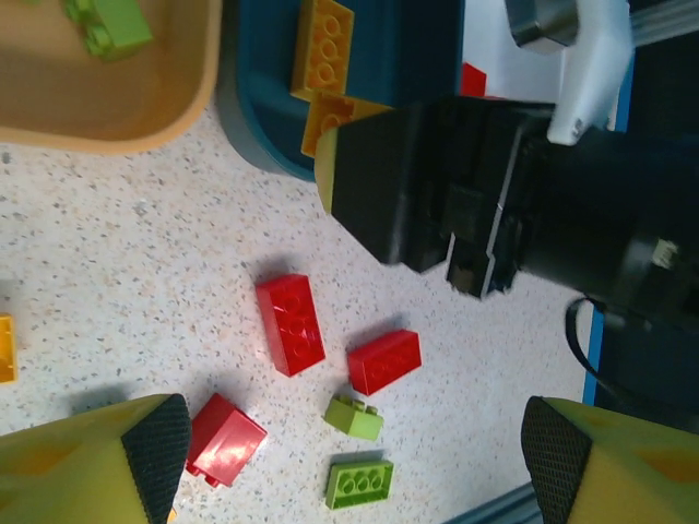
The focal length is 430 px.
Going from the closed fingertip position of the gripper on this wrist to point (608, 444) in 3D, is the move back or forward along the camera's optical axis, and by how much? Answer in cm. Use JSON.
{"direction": "back", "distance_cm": 2.6}

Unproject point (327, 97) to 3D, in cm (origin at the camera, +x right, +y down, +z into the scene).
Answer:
(-1.0, -7.6, 19.8)

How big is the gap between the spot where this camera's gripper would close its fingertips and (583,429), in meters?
0.044

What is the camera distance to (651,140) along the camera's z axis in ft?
0.423

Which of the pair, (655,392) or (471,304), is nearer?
(471,304)

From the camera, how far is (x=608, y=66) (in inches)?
5.24

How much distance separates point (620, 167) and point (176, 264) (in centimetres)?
23.0

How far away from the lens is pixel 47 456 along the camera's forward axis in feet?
0.226

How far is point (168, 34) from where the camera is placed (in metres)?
0.234

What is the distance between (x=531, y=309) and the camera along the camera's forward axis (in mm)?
527

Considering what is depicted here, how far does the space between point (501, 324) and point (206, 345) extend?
34.4 cm

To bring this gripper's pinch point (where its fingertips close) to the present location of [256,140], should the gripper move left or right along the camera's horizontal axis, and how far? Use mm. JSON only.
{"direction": "left", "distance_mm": 49}

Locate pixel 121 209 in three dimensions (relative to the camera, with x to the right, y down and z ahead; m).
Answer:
(-0.128, -0.029, 0.237)

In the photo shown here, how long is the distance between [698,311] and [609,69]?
0.258 feet

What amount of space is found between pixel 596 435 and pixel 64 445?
88mm

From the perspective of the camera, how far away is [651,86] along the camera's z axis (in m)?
0.668

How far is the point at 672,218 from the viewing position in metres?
0.116

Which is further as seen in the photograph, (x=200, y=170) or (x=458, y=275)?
(x=200, y=170)

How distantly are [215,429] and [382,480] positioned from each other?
183mm

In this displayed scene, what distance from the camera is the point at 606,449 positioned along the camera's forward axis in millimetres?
66

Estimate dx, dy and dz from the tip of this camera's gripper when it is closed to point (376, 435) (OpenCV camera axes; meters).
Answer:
(0.020, 0.101, 0.238)

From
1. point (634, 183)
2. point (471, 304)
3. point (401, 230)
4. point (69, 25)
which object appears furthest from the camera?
point (471, 304)

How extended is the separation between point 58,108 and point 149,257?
88 millimetres

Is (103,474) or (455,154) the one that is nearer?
(103,474)

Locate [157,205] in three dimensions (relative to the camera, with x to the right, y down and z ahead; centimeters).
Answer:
(-11.3, -3.3, 24.9)

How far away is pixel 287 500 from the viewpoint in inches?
12.65

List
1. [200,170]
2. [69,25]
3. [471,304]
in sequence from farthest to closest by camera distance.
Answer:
[471,304] → [200,170] → [69,25]
